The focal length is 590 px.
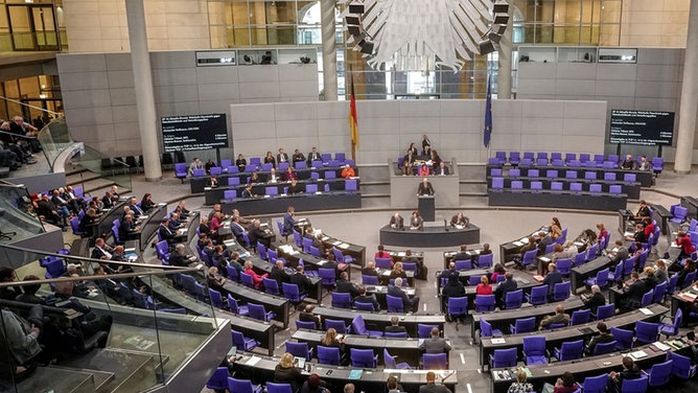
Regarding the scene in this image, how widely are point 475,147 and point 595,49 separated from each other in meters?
6.52

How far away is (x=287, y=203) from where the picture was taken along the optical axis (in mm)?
19840

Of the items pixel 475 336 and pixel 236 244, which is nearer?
pixel 475 336

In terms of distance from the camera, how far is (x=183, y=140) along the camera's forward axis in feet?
75.2

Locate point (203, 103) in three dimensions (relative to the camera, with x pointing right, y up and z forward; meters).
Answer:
(-5.59, 3.64, 23.90)

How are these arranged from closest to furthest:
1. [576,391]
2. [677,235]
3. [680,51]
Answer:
[576,391]
[677,235]
[680,51]

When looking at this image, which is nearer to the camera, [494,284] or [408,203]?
[494,284]

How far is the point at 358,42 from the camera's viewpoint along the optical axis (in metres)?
10.6

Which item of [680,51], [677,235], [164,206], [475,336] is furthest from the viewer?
[680,51]

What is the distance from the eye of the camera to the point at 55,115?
19542 millimetres

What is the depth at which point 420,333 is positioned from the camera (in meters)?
11.2

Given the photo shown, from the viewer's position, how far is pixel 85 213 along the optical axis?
16.4 meters

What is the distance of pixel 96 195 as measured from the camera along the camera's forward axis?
20679mm

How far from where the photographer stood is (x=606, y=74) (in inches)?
885

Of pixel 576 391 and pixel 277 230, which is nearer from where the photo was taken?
pixel 576 391

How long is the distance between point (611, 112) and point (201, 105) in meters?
16.1

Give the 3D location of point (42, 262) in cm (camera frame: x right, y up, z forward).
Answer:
(-421, -90, 895)

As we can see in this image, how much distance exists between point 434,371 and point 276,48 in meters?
18.1

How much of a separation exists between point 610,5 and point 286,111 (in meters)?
14.2

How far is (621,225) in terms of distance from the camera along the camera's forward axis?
1668 cm

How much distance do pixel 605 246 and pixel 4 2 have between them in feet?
83.8

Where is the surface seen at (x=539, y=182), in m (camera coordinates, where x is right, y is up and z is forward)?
(6.49, 0.47, 19.49)

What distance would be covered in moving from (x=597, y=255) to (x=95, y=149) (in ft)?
55.7
